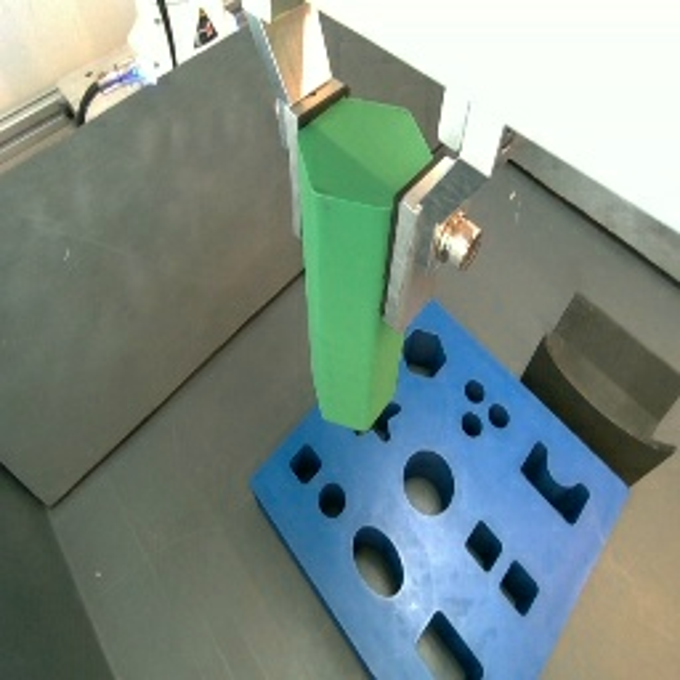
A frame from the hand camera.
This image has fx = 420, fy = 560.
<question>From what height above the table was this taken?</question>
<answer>389 mm</answer>
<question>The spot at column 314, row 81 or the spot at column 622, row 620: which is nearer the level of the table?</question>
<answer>The spot at column 622, row 620</answer>
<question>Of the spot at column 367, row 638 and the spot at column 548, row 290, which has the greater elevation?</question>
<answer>The spot at column 367, row 638</answer>
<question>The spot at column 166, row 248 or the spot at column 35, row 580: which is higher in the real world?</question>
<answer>The spot at column 166, row 248</answer>
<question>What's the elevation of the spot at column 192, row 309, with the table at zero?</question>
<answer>46 mm</answer>
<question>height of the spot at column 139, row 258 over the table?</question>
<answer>105 mm</answer>
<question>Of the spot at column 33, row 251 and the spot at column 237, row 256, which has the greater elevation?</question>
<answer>The spot at column 33, row 251</answer>
